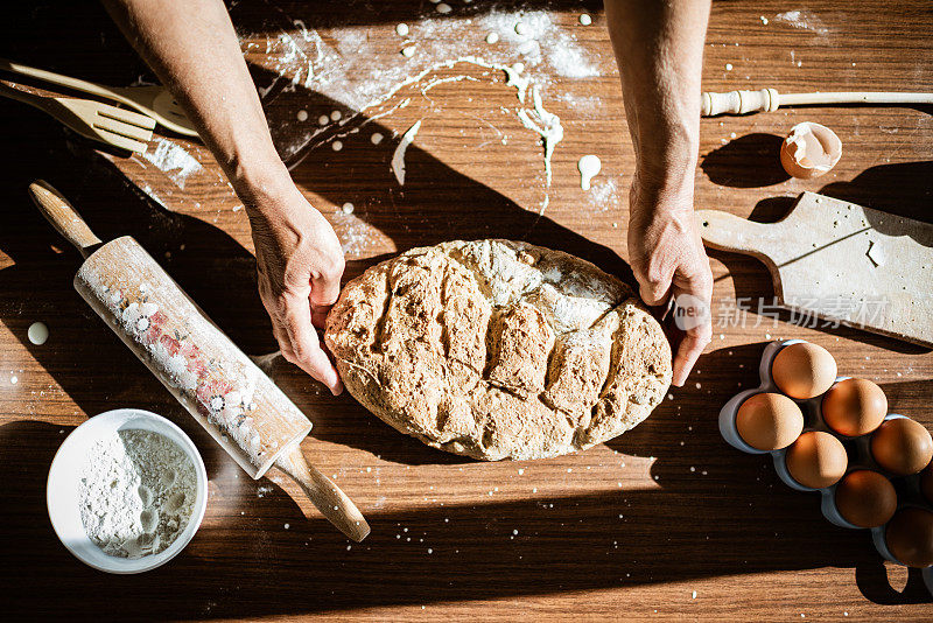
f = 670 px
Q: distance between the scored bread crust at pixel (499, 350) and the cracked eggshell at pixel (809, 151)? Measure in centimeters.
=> 31.6 cm.
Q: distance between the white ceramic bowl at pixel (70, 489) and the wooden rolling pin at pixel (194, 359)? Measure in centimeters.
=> 13.8 cm.
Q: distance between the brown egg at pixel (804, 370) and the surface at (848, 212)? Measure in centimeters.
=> 15.3 cm.
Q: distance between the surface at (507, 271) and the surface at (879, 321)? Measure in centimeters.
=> 31.4 cm.
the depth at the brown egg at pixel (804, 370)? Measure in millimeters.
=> 488 mm.
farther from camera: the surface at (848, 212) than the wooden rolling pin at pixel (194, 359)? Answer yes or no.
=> Yes.
